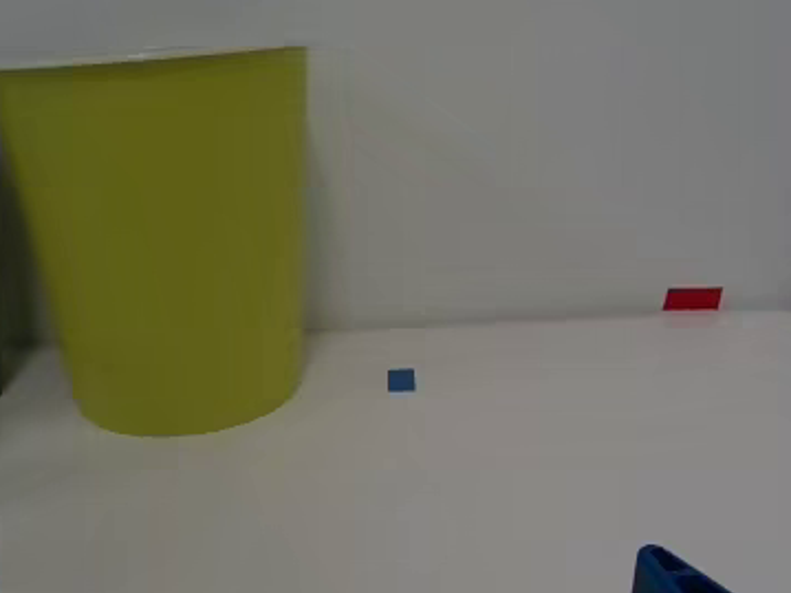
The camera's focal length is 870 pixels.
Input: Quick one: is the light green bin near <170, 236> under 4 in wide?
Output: No.
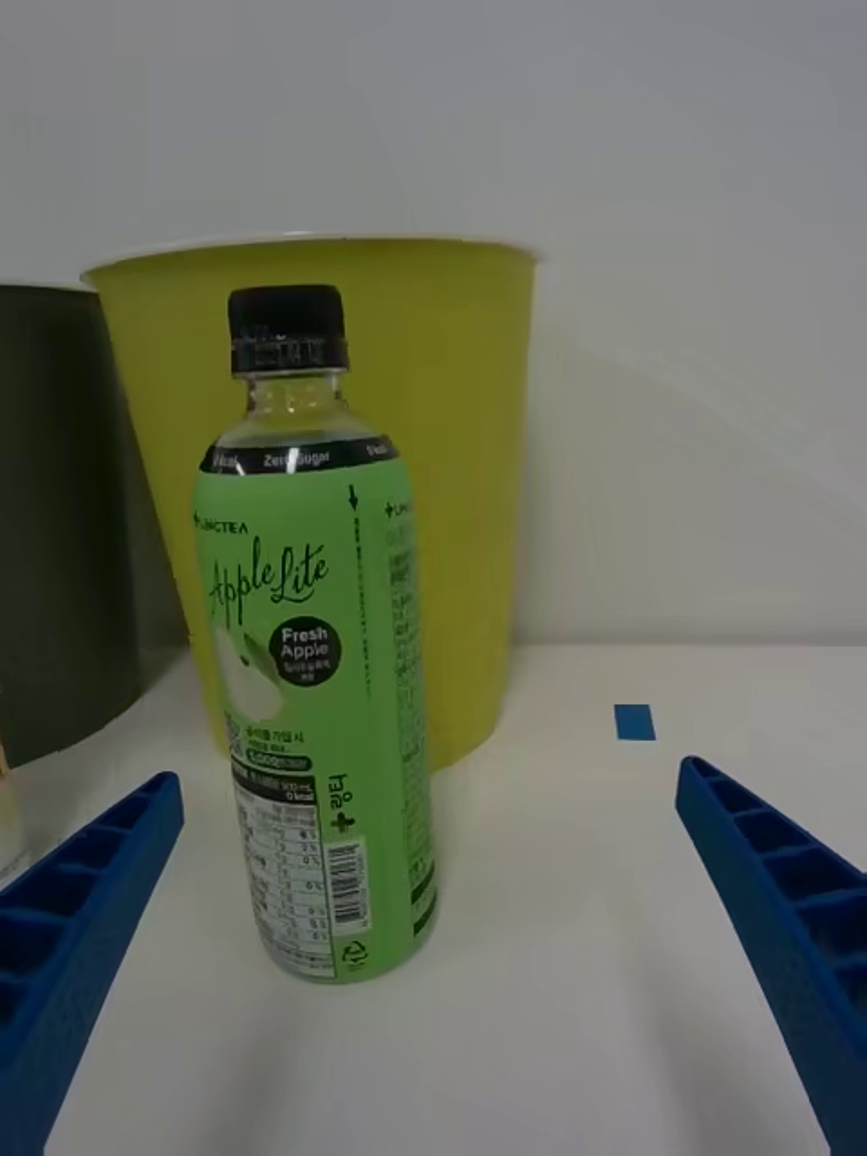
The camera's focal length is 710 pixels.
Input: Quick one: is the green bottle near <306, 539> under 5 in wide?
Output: Yes.
